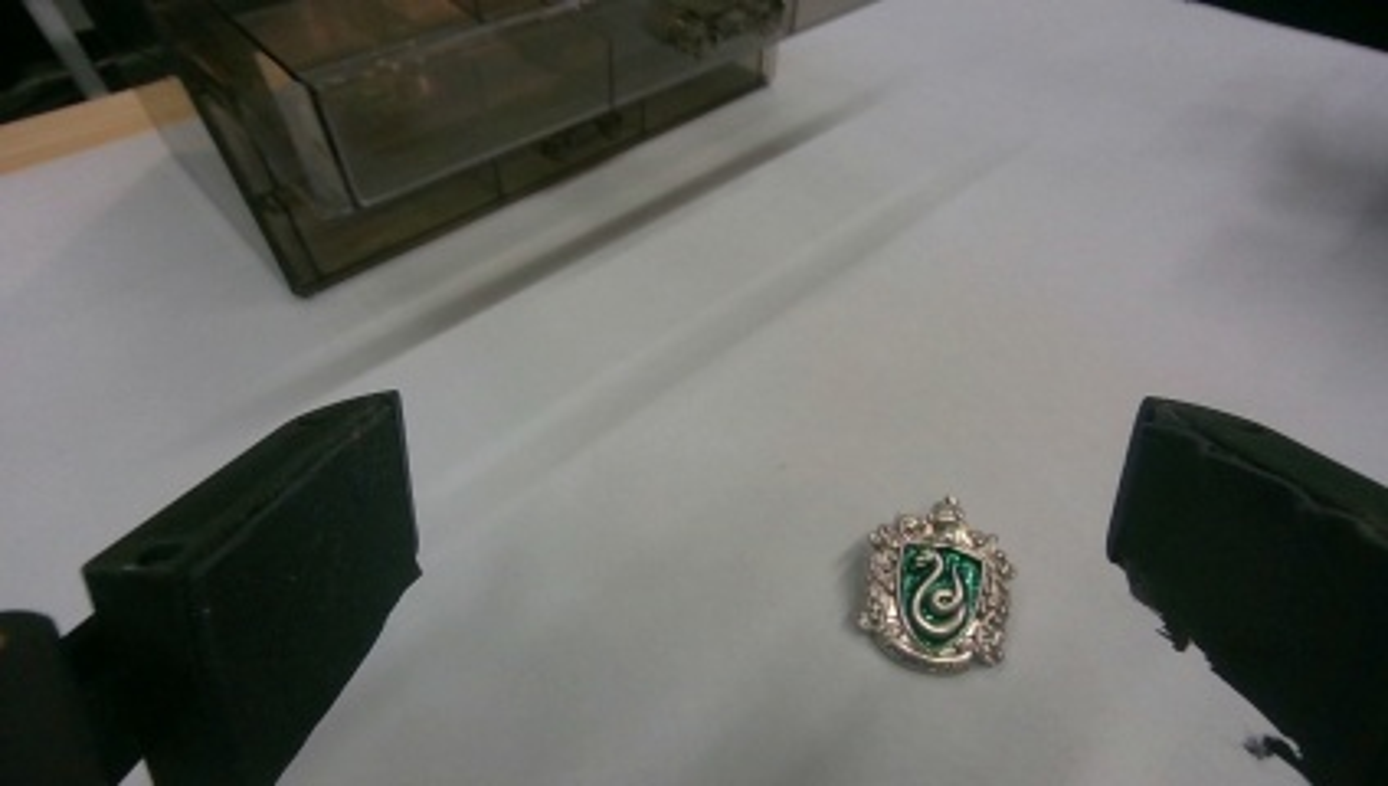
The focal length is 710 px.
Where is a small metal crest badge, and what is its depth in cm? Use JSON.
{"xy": [931, 617], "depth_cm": 16.2}
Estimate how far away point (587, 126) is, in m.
0.279
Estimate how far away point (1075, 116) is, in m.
0.329
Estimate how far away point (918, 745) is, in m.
0.150
